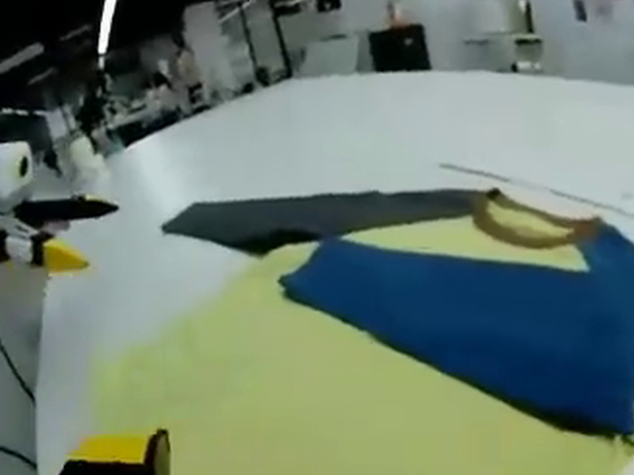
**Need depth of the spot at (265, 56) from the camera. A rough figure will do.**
Estimated at 522cm.

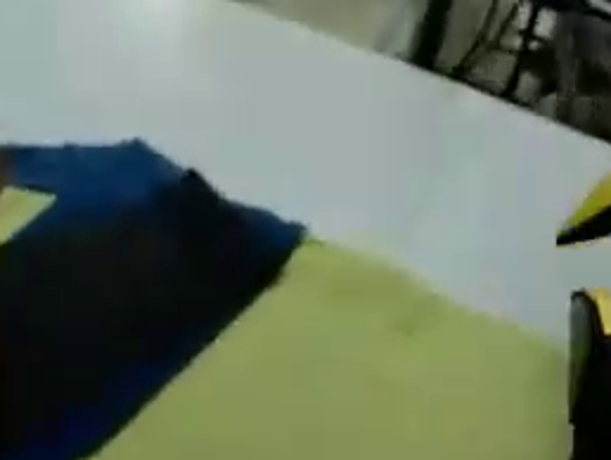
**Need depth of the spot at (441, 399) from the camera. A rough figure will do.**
Estimated at 23cm.

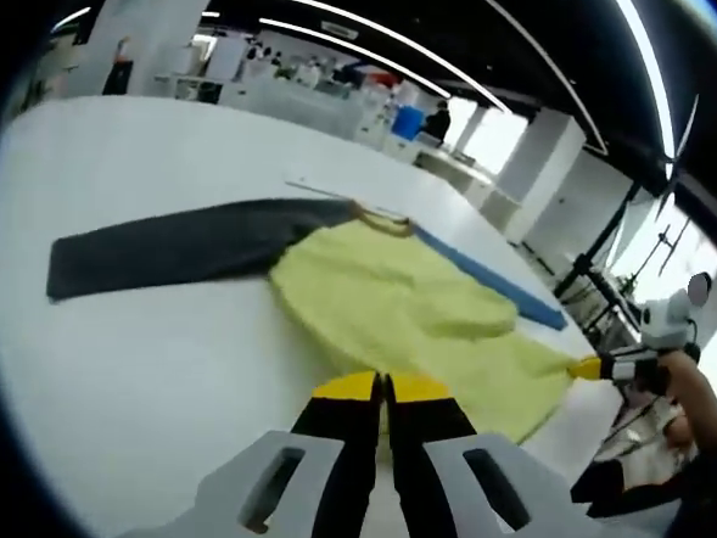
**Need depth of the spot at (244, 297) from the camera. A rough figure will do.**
Estimated at 22cm.

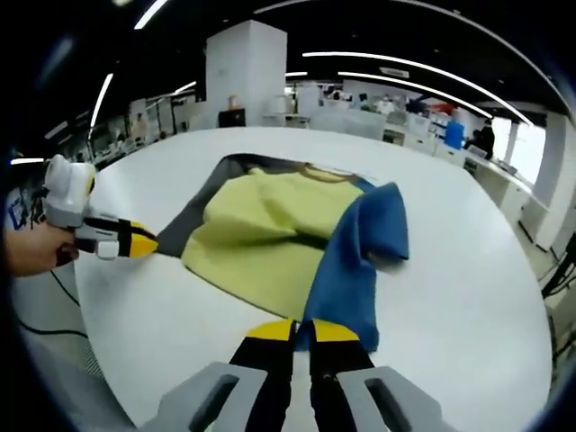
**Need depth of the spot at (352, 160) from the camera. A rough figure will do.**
Estimated at 51cm.

